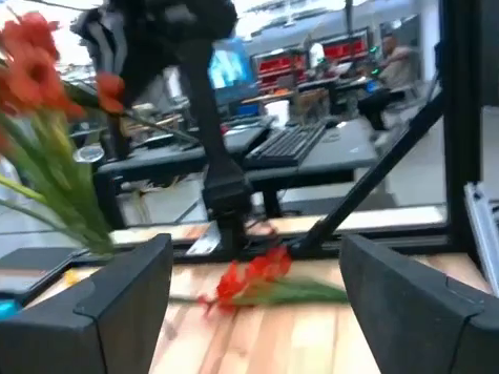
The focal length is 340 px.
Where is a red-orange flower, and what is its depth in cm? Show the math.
Pixel: (110, 83)
Edges: (110, 74), (110, 112)
Size in pixels = 112 - 74 = 38 px
True size ~ 3.3 cm
Depth = focal length * true size / size in pixels = 340 * 3.3 / 38 = 29.5 cm
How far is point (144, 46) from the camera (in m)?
0.302
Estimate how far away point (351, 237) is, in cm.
10.2
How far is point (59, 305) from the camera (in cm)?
6.3
